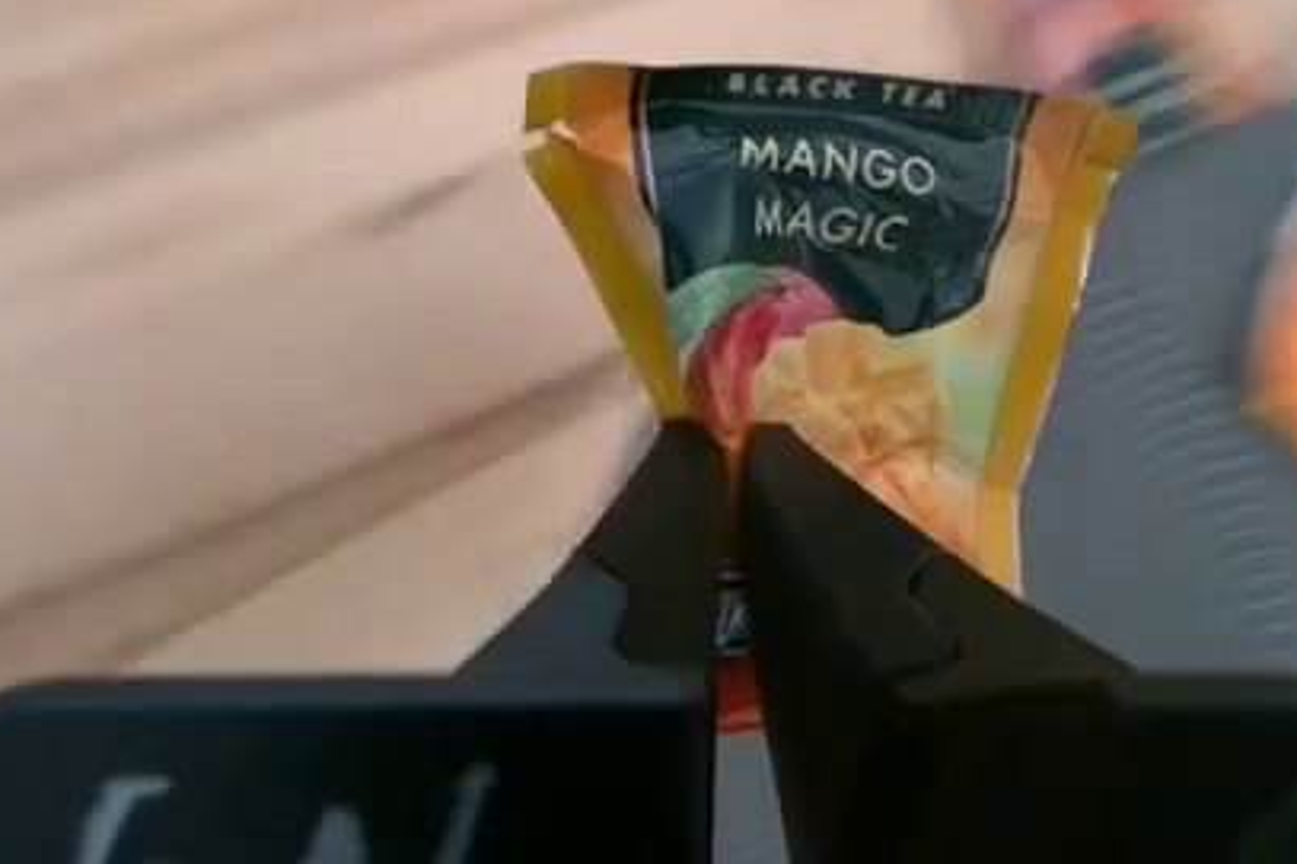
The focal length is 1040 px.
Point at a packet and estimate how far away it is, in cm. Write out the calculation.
Location: (830, 221)
Edge pixels: (563, 221), (1061, 348)
Size in the image = sqrt((1061 - 563)**2 + (348 - 221)**2) = 514 px
Real size ~ 5.4 cm
Depth = focal length * real size / size in the image = 1040 * 5.4 / 514 = 10.9 cm
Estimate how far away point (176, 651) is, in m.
0.16
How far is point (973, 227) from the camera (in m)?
0.11
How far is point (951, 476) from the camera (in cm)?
10.8
